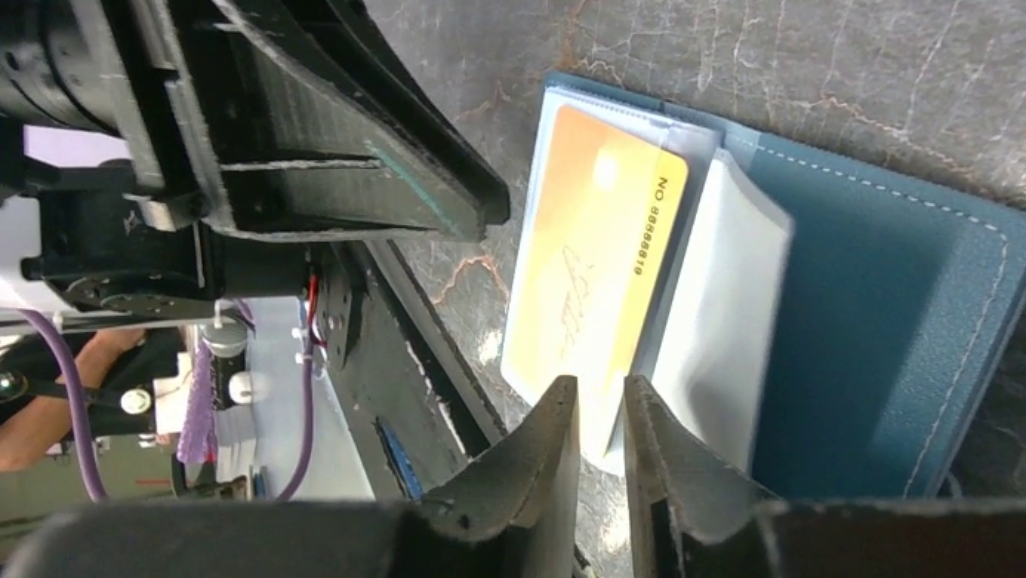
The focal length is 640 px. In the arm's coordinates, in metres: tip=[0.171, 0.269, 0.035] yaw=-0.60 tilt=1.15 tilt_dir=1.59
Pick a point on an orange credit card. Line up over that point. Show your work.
Orange credit card: at (612, 181)
Where the gripper would land: (687, 376)
Gap right in the image ≈ -0.010 m
Gap up in the image ≈ 0.050 m
Image right, in the arm's axes = (cos(yaw), sin(yaw)) = (cos(-0.60), sin(-0.60)) = (0.825, -0.565)
Image up, in the arm's axes = (-sin(yaw), cos(yaw)) = (0.565, 0.825)
Move = gap right × image right + gap up × image up = -0.010 × (0.825, -0.565) + 0.050 × (0.565, 0.825) = (0.020, 0.047) m
Goal = tip + move = (0.171, 0.269) + (0.020, 0.047) = (0.191, 0.316) m
Length of the move = √(0.020² + 0.047²) = 0.051 m
Lined up before the move (within 0.02 m)? 0.051 ≥ 0.02, so no
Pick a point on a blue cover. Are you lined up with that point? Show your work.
Blue cover: at (912, 258)
Where the gripper would land: (687, 376)
Gap right in the image ≈ 0.064 m
Gap up in the image ≈ 0.028 m
Image right, in the arm's axes = (cos(yaw), sin(yaw)) = (cos(-0.60), sin(-0.60)) = (0.825, -0.565)
Image up, in the arm's axes = (-sin(yaw), cos(yaw)) = (0.565, 0.825)
Move = gap right × image right + gap up × image up = 0.064 × (0.825, -0.565) + 0.028 × (0.565, 0.825) = (0.069, -0.013) m
Goal = tip + move = (0.171, 0.269) + (0.069, -0.013) = (0.240, 0.256) m
Length of the move = √(0.069² + (-0.013)²) = 0.070 m
Lined up (within 0.02 m)? 0.070 ≥ 0.02, so no
